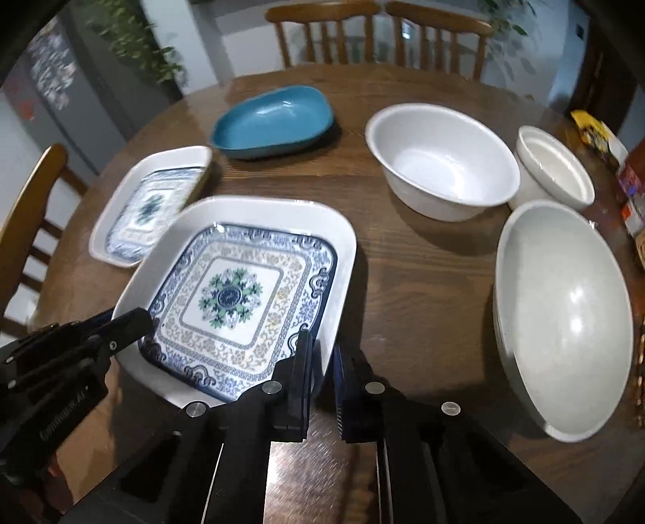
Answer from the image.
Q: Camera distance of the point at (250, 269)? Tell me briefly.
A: About 16.0 cm.
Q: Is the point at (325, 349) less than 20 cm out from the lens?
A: Yes
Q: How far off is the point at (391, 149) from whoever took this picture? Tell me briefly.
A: Looks like 17.8 cm.
